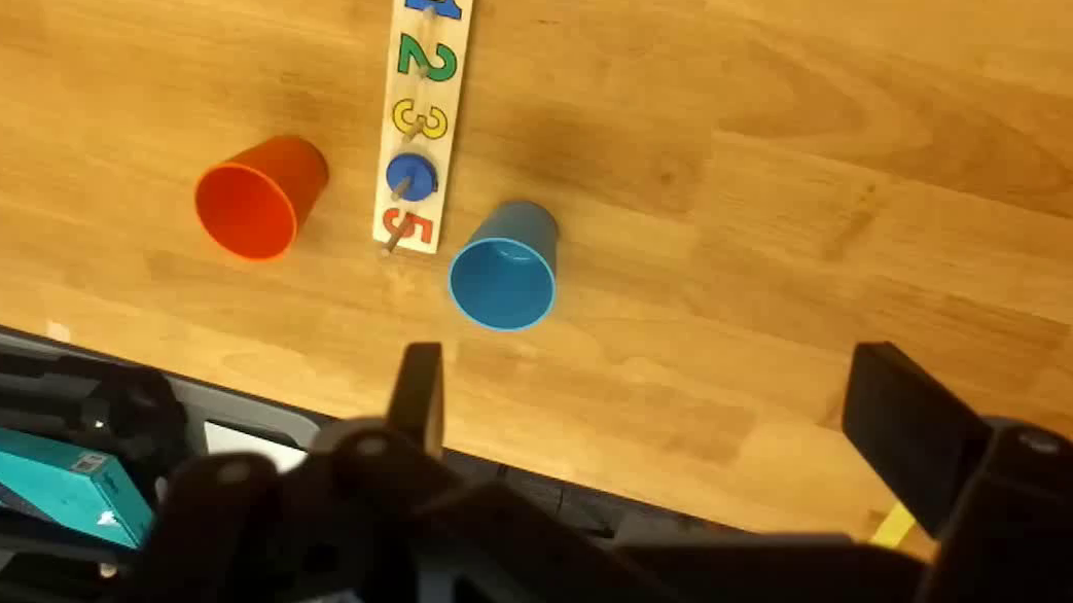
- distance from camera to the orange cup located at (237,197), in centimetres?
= 57.1
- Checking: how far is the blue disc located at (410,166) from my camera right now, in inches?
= 22.1
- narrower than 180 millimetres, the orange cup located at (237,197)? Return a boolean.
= true
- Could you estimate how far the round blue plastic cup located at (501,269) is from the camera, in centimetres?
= 60.2
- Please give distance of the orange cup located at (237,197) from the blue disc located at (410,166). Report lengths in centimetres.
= 13.5
